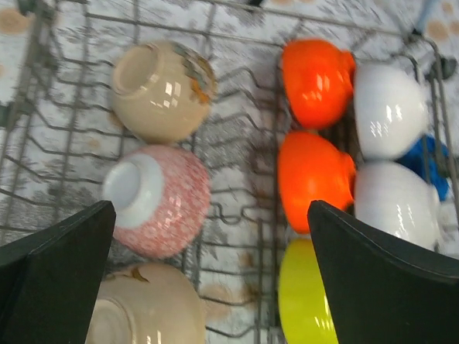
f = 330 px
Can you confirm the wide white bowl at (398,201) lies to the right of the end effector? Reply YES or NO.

YES.

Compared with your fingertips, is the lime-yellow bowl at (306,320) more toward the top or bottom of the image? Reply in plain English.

The lime-yellow bowl at (306,320) is nearer the bottom of the image than the fingertips.

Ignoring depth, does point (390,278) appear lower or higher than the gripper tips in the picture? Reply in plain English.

In the picture, point (390,278) appears lower than the gripper tips.

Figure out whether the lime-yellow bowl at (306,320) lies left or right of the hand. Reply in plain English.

To bring the tool in line with the lime-yellow bowl at (306,320), nudge it right.

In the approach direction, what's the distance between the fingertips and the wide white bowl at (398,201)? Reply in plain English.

In the gripper's forward direction, the gap from the tips to the wide white bowl at (398,201) measures 3.7 inches.

